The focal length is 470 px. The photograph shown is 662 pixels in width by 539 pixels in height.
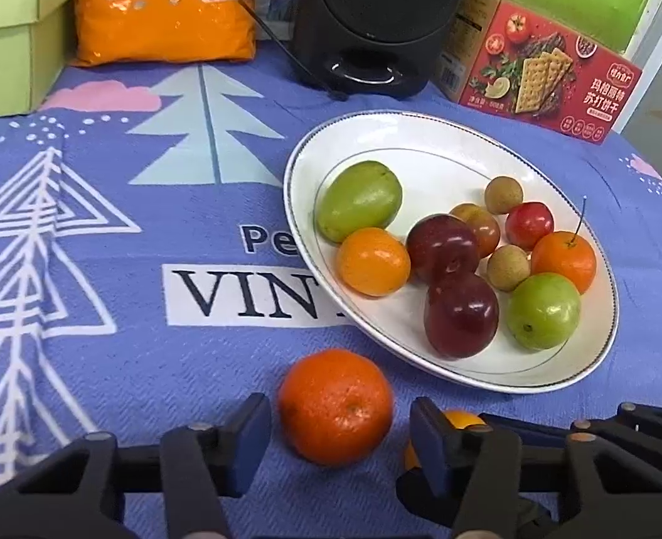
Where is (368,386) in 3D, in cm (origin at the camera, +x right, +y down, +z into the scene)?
(1.2, 3.7, 14.4)

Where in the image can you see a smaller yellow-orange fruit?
[459,419]

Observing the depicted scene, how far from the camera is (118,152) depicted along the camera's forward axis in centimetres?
24.2

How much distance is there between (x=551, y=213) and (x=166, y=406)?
237 millimetres

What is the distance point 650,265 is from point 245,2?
0.389 m

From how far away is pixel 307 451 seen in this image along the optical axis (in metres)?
0.145

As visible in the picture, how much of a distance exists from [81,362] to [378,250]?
0.431ft

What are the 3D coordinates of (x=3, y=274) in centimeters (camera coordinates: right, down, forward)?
(-14.3, 0.0, 16.7)

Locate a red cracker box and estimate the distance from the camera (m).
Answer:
[544,71], 0.378 m

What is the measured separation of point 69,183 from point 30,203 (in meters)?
0.025

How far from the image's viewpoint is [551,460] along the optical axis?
86mm

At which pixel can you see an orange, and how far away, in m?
[335,404], 0.139 m

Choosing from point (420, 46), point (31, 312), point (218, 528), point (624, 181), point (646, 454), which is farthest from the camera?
point (624, 181)

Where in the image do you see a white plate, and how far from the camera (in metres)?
(430, 149), 0.303 metres

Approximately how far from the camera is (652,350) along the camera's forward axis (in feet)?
0.820

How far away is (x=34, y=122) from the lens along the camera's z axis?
240 millimetres

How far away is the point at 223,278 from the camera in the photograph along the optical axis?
0.660 feet

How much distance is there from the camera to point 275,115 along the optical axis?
0.306 meters

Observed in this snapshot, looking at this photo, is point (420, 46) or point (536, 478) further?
point (420, 46)

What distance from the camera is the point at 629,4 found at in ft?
1.267

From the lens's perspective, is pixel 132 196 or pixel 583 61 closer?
pixel 132 196
